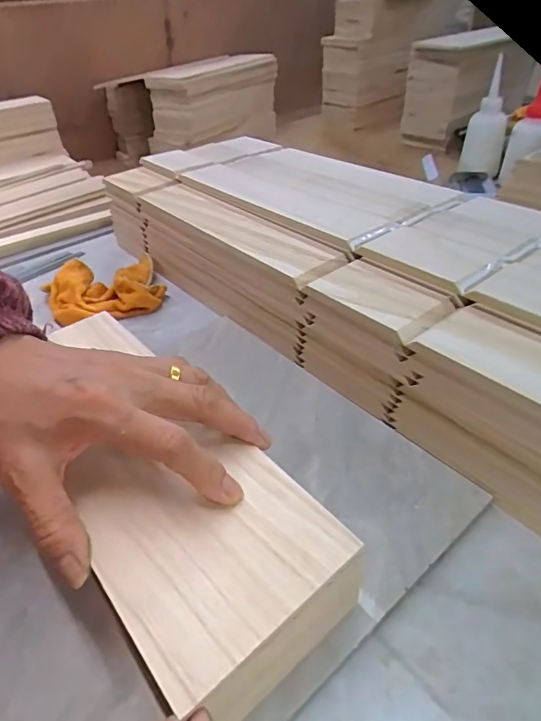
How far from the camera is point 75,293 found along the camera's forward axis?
50.5cm

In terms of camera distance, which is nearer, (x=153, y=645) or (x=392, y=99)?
(x=153, y=645)

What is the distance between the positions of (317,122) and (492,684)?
45.96 inches

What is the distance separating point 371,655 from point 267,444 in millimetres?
121

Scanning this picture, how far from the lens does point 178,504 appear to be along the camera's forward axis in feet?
0.778

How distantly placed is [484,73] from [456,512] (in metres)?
0.858

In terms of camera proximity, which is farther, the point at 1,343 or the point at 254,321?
the point at 254,321

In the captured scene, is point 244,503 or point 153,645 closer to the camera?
point 153,645

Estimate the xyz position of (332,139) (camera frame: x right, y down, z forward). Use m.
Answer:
(0.142, -0.508, 1.062)

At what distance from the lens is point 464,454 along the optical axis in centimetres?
30.2

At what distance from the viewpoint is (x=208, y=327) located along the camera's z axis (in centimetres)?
48.2

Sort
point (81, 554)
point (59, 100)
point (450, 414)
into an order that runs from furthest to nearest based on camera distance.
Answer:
point (59, 100), point (450, 414), point (81, 554)

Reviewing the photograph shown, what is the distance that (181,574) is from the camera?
0.685 ft

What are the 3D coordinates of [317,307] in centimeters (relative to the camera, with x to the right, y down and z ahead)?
(3.6, -4.1, 35.4)

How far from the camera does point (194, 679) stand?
17.6cm

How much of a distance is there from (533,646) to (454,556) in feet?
0.183

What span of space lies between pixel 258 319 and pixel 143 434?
23.8cm

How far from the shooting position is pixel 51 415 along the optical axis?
0.217 metres

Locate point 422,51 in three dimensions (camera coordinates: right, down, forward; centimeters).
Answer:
(27.5, -56.0, 83.7)

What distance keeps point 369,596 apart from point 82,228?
2.125 feet

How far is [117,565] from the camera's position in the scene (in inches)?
8.45

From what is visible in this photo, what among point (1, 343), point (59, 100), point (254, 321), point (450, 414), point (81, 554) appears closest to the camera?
point (81, 554)

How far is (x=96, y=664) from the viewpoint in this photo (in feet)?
0.785
